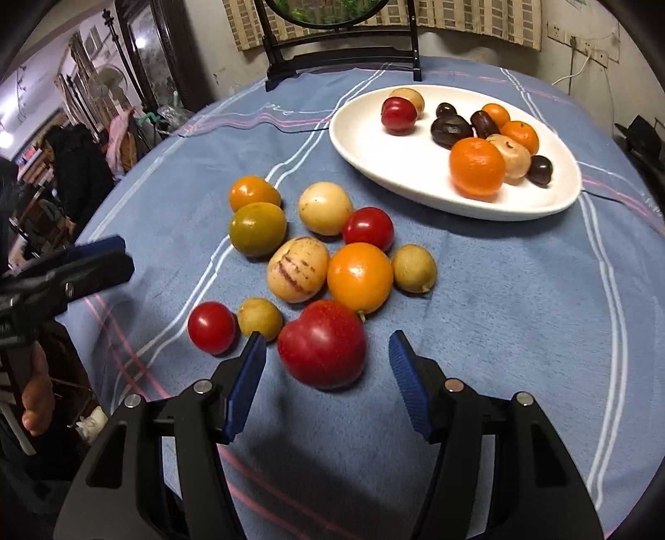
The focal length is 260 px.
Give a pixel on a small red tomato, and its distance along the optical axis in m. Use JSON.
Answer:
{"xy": [211, 327], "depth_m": 0.130}

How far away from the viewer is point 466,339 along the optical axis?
121 mm

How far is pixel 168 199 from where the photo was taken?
267 millimetres

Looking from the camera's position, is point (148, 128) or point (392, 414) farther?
point (148, 128)

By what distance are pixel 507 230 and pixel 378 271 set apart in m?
0.109

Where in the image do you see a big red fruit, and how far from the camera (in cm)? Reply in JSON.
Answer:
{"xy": [322, 342], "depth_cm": 10.4}

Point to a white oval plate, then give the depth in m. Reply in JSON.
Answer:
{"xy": [374, 145], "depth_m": 0.230}

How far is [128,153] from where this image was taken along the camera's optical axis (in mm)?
1277

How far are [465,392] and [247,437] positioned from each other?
10.8 centimetres

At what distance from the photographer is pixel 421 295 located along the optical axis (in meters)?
0.141

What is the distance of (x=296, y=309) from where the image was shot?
5.96 inches

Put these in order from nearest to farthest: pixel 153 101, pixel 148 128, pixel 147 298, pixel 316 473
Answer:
pixel 316 473, pixel 147 298, pixel 153 101, pixel 148 128

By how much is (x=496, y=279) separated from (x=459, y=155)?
0.305 ft

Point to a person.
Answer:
(79, 166)

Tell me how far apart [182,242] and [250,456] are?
19.0cm

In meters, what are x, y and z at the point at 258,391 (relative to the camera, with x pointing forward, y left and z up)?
(0.126, 0.039, -0.065)

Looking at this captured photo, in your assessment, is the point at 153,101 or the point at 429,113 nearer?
the point at 429,113

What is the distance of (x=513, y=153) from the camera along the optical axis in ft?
0.511

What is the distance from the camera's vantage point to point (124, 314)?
0.557ft

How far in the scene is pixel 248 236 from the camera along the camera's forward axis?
0.162m

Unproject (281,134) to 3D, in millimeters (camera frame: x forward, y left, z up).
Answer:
(296, 63, 180)
